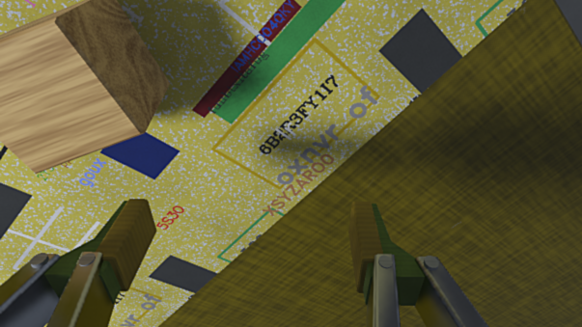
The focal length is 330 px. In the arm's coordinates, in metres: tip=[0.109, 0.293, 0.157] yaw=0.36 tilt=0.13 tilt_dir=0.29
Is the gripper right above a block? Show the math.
Block: pixel (75, 83)
Spot straight below the gripper: (252, 135)
Offset right in the image ≈ -0.056 m
Offset up in the image ≈ 0.056 m
Image right, in the arm's axes = (cos(yaw), sin(yaw)) = (cos(0.36), sin(0.36)) = (0.936, 0.352)
Image up, in the arm's axes = (-sin(yaw), cos(yaw)) = (-0.352, 0.936)
Move = offset right × image right + offset up × image up = -0.056 × (0.936, 0.352) + 0.056 × (-0.352, 0.936) = (-0.072, 0.033) m
Goal = tip + move = (0.109, 0.293) + (-0.072, 0.033) = (0.037, 0.326) m
Length of the move = √((-0.072)² + 0.033²) = 0.079 m
Lined up (within 0.02 m)? 0.079 ≥ 0.02, so no
